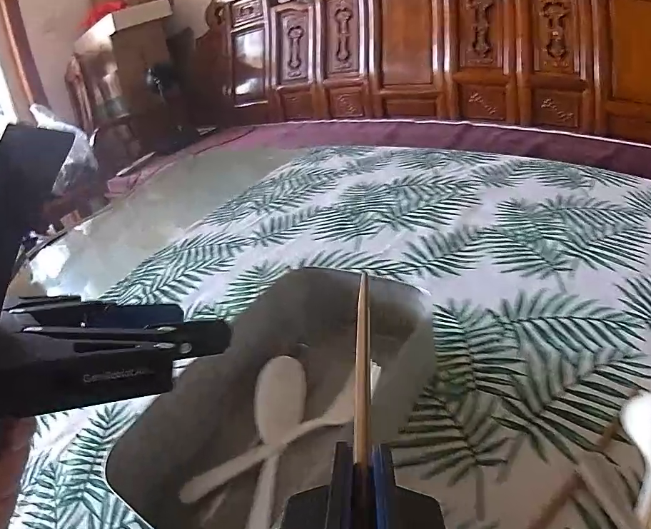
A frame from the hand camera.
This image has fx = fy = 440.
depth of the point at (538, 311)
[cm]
around 31.4 centimetres
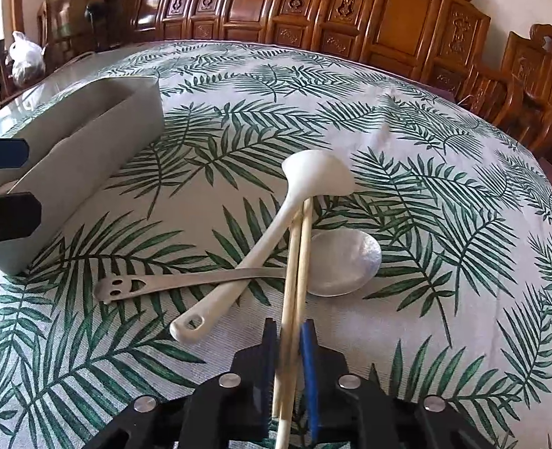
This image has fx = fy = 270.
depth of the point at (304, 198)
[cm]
around 16.9 centimetres
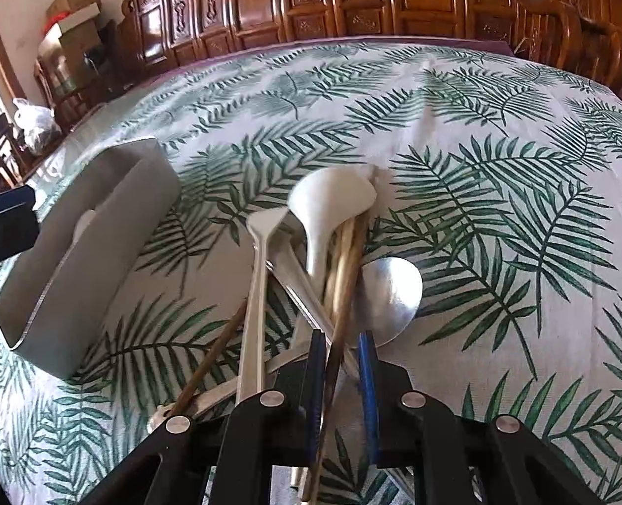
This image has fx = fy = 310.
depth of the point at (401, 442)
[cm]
around 6.3 centimetres
